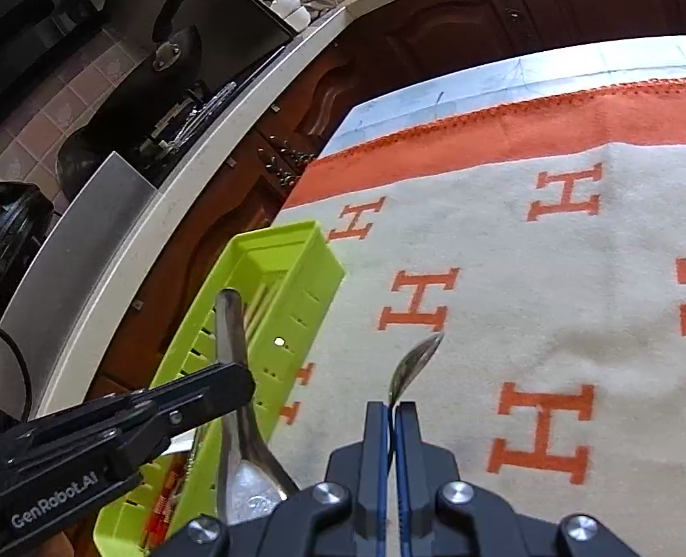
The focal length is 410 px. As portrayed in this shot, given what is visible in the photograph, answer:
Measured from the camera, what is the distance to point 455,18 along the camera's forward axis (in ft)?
2.172

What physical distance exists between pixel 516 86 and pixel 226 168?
391mm

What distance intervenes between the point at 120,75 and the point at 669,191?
3.950ft

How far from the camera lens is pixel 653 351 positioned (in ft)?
0.446

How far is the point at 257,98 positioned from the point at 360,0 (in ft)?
1.230

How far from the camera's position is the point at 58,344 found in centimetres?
39.3

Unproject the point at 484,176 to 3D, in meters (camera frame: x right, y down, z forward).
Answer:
(0.101, -0.076, 0.274)

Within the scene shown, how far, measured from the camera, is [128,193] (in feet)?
1.552

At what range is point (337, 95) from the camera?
72.9cm

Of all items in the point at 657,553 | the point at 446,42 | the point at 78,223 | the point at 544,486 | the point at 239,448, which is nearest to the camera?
the point at 657,553

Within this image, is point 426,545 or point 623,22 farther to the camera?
point 623,22

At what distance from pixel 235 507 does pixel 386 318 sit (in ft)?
0.479

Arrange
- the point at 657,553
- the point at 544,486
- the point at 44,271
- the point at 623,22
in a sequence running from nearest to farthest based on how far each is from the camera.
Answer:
the point at 657,553 < the point at 544,486 < the point at 44,271 < the point at 623,22

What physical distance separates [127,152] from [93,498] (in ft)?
2.638

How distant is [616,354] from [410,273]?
141mm

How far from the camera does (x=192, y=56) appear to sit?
640 millimetres

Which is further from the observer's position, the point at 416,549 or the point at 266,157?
the point at 266,157

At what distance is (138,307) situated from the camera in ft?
1.437

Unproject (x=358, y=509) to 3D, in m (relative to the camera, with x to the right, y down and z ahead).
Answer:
(0.002, 0.049, 0.075)

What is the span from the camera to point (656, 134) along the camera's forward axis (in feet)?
0.647

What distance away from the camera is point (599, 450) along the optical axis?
0.128 m

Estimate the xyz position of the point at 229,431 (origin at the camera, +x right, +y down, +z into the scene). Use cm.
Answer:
(-5.2, 6.7, 16.5)

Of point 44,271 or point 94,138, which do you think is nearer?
point 44,271
